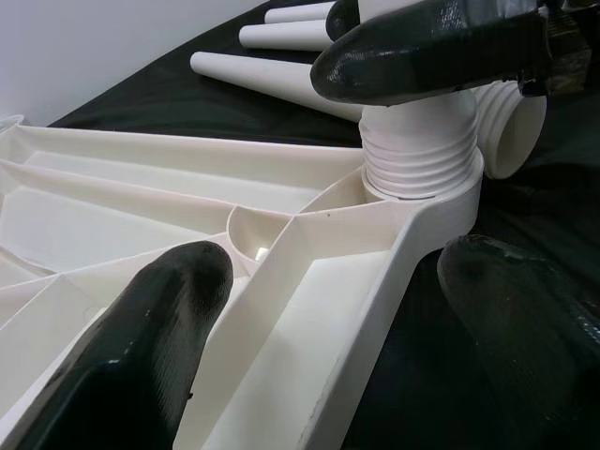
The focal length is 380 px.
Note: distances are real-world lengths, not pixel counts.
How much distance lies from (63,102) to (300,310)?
466 mm

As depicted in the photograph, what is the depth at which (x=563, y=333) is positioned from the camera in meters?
0.061

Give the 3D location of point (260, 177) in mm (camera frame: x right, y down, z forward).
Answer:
(-27, -29, 239)

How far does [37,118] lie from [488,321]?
536mm

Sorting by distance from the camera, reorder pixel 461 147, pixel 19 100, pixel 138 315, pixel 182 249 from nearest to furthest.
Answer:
pixel 138 315 → pixel 182 249 → pixel 461 147 → pixel 19 100

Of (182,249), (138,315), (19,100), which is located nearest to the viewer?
(138,315)

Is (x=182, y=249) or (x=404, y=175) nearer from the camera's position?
(x=182, y=249)

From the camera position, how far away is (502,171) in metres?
0.175

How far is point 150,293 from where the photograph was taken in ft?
0.223

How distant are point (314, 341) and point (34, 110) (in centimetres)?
47.5

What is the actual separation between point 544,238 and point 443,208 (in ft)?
0.181

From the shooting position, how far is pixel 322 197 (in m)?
0.181

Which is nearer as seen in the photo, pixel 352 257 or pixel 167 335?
pixel 167 335

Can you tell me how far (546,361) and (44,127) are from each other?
0.551 metres

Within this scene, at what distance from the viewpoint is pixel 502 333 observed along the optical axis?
0.249 ft

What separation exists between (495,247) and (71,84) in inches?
21.23

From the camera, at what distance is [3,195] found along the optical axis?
40.1 centimetres

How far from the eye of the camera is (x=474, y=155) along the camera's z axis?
0.155 m

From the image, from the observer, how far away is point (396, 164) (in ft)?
0.492

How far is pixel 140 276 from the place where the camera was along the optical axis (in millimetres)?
77

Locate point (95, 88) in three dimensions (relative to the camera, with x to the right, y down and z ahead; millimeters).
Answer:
(-270, -177, 492)

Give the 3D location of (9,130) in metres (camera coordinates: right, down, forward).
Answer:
(-0.336, -0.107, 0.434)
